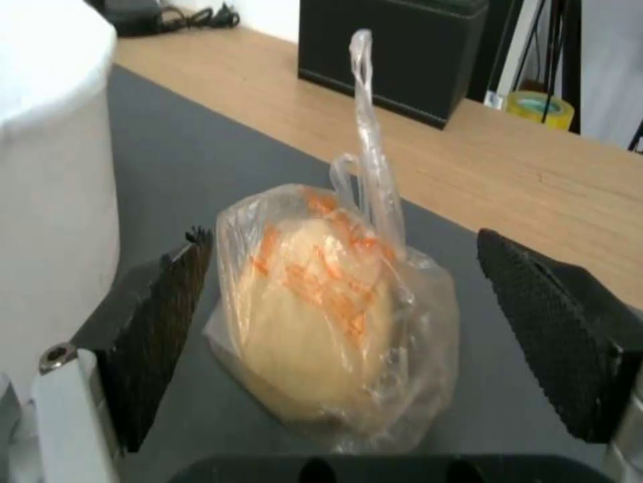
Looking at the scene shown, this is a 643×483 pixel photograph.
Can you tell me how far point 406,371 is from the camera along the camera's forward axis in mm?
143

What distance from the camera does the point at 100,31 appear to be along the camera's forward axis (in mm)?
158

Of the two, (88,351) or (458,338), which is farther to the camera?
(458,338)

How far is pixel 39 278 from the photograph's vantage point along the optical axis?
0.131m

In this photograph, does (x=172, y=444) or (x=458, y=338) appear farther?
(x=458, y=338)

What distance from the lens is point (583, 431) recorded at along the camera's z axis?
77mm

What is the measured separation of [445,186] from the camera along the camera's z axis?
279 millimetres

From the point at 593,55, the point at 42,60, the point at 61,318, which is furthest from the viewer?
the point at 593,55

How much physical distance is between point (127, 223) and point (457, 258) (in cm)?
22.4

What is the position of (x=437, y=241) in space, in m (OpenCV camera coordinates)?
(0.081, 0.000, 0.229)

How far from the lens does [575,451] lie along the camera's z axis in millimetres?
142

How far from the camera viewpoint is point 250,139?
300 mm

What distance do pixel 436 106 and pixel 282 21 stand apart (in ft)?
1.077

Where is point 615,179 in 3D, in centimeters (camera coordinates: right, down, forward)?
(28.4, -4.6, 31.2)

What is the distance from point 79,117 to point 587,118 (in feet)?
8.913

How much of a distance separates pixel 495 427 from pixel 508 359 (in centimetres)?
3.5

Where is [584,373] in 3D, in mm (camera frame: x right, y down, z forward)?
(62, 23, 76)

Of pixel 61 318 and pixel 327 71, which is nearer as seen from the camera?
pixel 61 318

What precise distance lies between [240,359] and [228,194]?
13.0 centimetres

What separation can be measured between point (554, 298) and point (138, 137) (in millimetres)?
317

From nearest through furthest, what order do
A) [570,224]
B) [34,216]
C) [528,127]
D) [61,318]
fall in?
[34,216] → [61,318] → [570,224] → [528,127]

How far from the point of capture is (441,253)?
22.1cm

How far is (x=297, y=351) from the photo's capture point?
131mm
